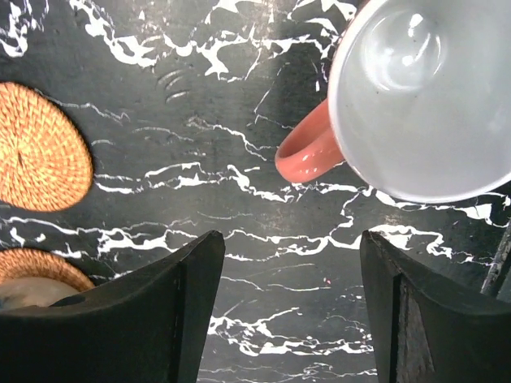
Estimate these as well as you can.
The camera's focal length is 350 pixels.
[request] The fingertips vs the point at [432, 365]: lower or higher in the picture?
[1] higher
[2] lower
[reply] [1]
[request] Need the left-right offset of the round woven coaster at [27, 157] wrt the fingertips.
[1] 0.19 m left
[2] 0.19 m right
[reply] [1]
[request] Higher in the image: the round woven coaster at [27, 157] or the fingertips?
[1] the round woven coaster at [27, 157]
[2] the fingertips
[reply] [1]
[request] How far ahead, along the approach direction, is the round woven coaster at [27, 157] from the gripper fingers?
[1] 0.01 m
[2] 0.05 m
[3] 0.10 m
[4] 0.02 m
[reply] [3]
